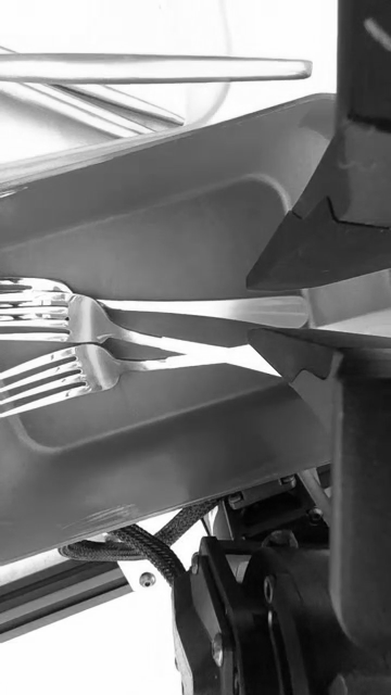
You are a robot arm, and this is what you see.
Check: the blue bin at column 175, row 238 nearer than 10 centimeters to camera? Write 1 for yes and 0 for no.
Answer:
0
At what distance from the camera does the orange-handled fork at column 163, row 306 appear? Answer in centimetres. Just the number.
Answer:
18
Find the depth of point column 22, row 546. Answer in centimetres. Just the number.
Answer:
13
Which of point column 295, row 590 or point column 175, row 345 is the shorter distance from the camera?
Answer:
point column 295, row 590
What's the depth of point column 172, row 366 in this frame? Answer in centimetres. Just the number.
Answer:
19
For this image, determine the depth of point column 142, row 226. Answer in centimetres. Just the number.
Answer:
17
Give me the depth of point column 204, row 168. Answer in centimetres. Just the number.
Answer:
15
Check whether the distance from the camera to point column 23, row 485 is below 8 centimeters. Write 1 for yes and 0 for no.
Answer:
0
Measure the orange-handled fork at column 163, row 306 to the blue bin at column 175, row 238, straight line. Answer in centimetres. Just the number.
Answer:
3
